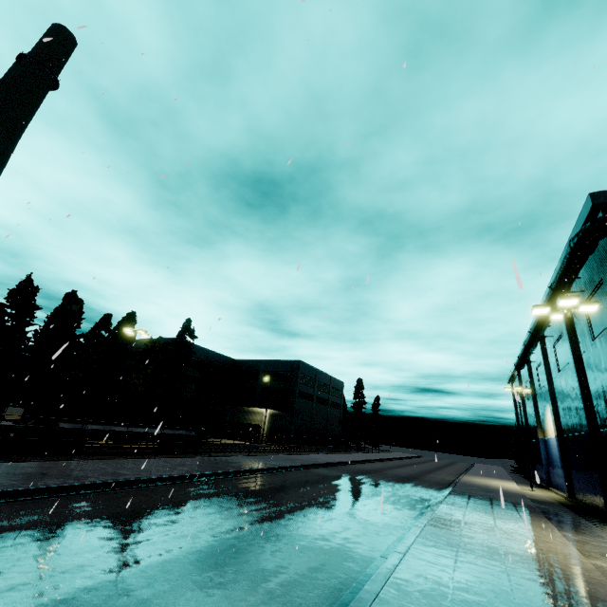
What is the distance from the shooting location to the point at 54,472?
13156mm

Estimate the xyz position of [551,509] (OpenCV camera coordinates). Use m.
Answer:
(16.74, 13.92, 20.48)

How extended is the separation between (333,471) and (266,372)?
119 feet

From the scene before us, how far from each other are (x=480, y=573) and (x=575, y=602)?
1.90 metres

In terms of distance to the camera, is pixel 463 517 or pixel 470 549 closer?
pixel 470 549

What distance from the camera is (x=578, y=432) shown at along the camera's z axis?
23.9 metres

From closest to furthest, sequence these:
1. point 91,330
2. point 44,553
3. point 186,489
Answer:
point 44,553, point 186,489, point 91,330

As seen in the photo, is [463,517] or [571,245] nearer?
[463,517]

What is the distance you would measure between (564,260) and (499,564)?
16.8 m

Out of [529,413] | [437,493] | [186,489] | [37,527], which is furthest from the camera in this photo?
[529,413]

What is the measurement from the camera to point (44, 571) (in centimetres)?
613

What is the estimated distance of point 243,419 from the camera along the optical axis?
5053 centimetres

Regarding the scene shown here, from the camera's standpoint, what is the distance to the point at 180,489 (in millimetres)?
14047

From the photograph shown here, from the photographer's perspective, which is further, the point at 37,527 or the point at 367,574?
the point at 37,527

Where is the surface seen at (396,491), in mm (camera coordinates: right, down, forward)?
(6363, 12823, 20672)

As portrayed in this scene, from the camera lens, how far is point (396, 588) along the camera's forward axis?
663cm

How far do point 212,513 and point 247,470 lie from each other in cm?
986

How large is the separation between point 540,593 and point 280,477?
16.0 metres

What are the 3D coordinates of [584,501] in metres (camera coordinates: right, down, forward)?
(22.03, 15.49, 23.78)

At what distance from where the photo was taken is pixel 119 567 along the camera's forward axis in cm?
663

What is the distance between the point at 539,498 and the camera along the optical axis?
1000 inches

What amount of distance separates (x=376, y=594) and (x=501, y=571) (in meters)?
4.64

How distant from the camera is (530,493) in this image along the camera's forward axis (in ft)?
91.7
